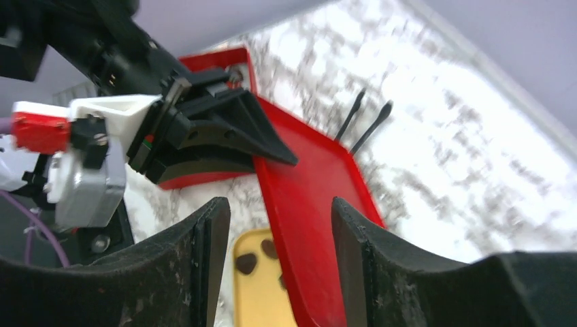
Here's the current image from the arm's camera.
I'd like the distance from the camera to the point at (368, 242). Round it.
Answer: I'd say 9 centimetres.
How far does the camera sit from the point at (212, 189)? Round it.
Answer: Roughly 52 centimetres from the viewpoint.
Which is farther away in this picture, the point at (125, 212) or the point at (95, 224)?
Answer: The point at (125, 212), I'd say.
